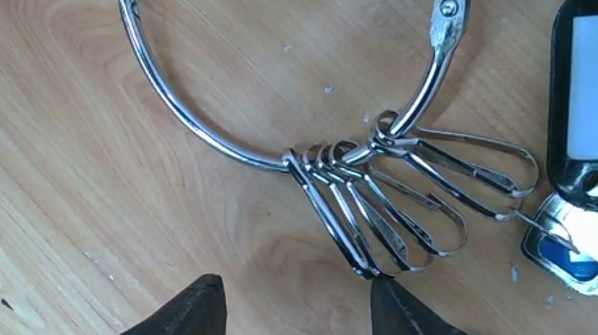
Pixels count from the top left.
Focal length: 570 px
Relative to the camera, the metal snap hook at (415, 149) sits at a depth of 14 centimetres.
